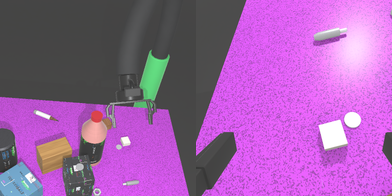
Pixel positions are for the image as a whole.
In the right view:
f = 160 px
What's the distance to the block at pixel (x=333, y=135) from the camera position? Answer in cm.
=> 15.5 cm.
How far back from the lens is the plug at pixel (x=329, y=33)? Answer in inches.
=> 8.5 in.
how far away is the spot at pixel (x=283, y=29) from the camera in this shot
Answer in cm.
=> 25.8 cm.
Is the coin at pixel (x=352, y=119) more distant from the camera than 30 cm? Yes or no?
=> No.
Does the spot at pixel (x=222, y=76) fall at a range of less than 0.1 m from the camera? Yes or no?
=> No.
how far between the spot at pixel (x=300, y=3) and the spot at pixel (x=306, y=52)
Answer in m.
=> 0.111 m.
